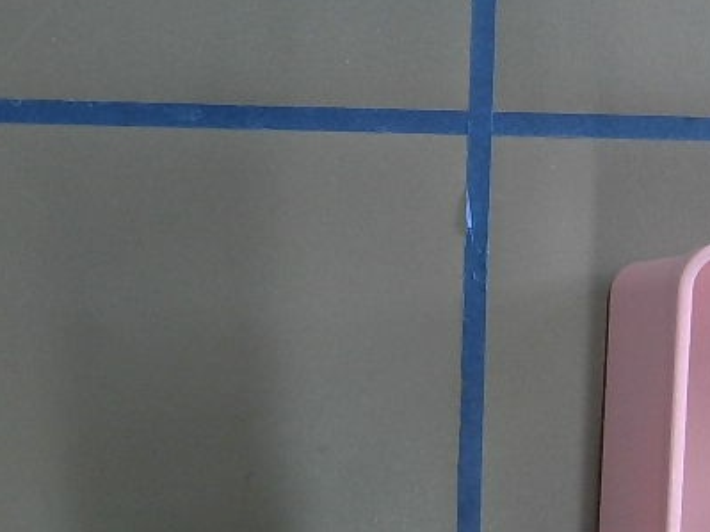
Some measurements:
How far off is pixel (383, 488) from whoever took this picture? [inches] Use a full sentence.
The scene depth at pixel (383, 488) is 13.6 inches.
Judge whether pixel (516, 182) lies more than 30 inches away from the camera.
Nope.
How far does the camera sit from pixel (346, 324)? [inches] Use a full sentence.
Pixel (346, 324) lies at roughly 13.5 inches from the camera.
How far into the scene is pixel (314, 467), counting from the camera? [inches] Use a full sentence.
The photo places pixel (314, 467) at a depth of 13.6 inches.
What's the camera depth reading for pixel (492, 54)? [inches] Use a full sentence.
The camera's distance to pixel (492, 54) comes out to 13.3 inches.
Estimate how far from the lens pixel (118, 104) is. [inches] Use a full sentence.
Looking through the camera, pixel (118, 104) is about 13.5 inches away.
Could you work out the distance between pixel (383, 488) and pixel (492, 54)? [inches] Use a full sentence.
The distance from pixel (383, 488) to pixel (492, 54) is 7.4 inches.
Please tell me the depth of pixel (29, 452) as seen from the camera. [inches] Use a full sentence.
In this image, the depth of pixel (29, 452) is roughly 13.7 inches.
